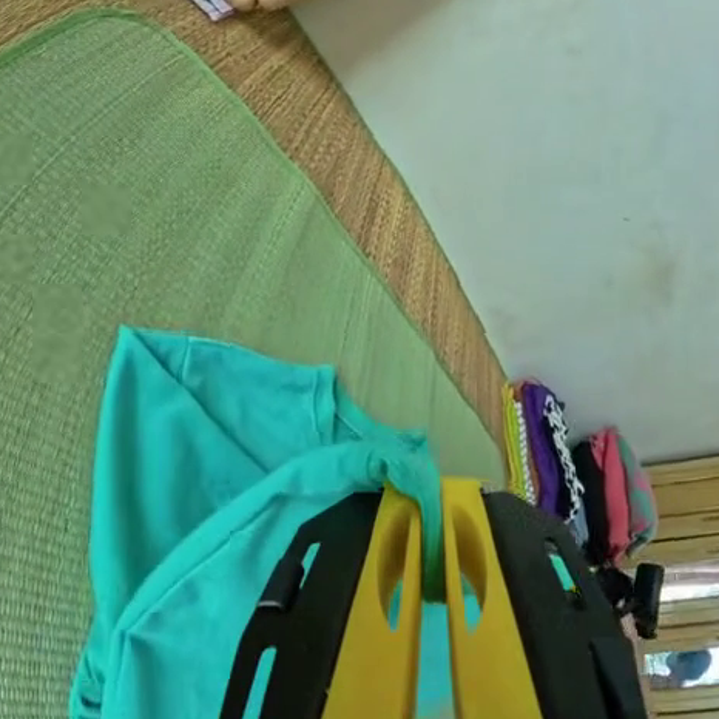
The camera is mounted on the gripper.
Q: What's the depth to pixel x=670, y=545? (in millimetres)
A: 1513
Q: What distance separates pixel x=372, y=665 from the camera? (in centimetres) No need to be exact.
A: 6
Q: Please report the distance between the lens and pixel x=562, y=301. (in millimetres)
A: 1108
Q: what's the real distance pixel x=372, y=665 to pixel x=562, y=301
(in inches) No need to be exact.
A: 47
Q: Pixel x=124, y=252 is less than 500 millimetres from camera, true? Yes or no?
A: Yes.
